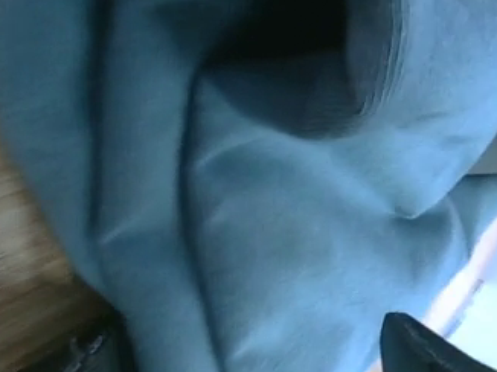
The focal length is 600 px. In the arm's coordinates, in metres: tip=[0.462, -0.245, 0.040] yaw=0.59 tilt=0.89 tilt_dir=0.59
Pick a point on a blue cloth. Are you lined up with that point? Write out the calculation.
Blue cloth: at (247, 75)
Where the gripper would land if lowered vertically: (260, 312)
Offset right in the image ≈ 0.003 m
Offset up in the image ≈ 0.065 m
Image right, in the arm's axes = (cos(yaw), sin(yaw)) = (cos(0.59), sin(0.59)) = (0.831, 0.556)
Image up, in the arm's axes = (-sin(yaw), cos(yaw)) = (-0.556, 0.831)
Move = offset right × image right + offset up × image up = 0.003 × (0.831, 0.556) + 0.065 × (-0.556, 0.831) = (-0.034, 0.056) m
Target = tip + move = (0.462, -0.245) + (-0.034, 0.056) = (0.428, -0.189) m
Distance to move = √((-0.034)² + 0.056²) = 0.066 m
Lined up (within 0.02 m)? 0.066 ≥ 0.02, so no
